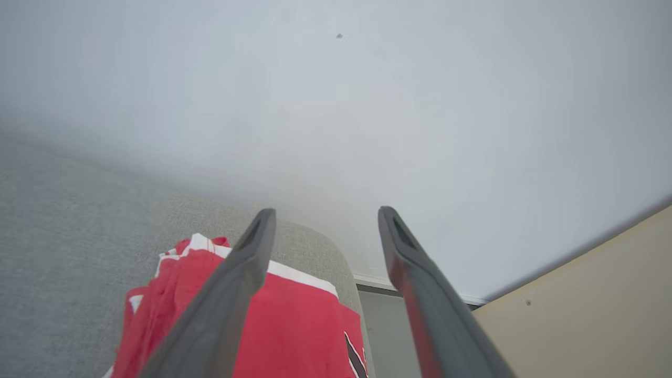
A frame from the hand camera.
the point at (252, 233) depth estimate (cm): 9.5
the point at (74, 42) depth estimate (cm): 27.5
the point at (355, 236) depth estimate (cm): 52.7
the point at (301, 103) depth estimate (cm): 34.7
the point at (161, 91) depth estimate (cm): 32.0
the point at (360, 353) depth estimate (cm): 23.8
